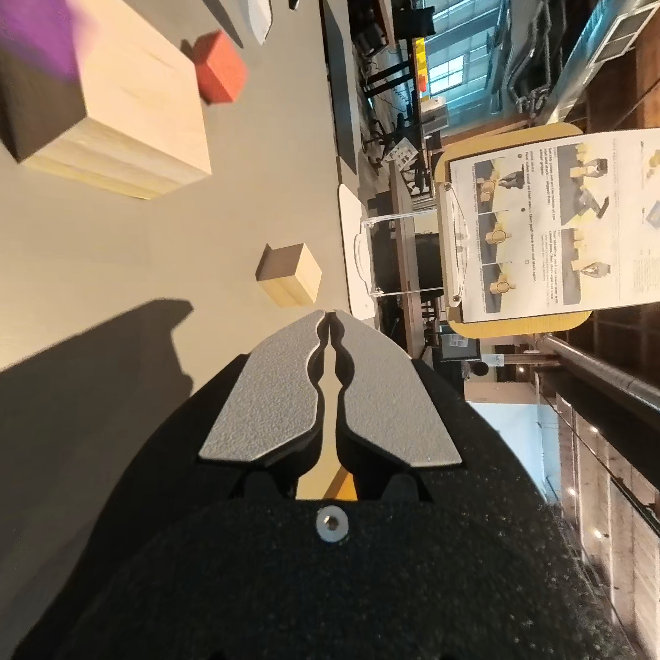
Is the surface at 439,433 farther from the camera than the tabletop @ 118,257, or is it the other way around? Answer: the tabletop @ 118,257
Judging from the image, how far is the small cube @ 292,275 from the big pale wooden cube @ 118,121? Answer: 14 centimeters
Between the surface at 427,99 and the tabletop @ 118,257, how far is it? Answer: 477 centimeters
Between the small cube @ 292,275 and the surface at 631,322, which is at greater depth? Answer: the surface at 631,322
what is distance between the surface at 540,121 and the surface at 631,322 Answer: 373 centimeters
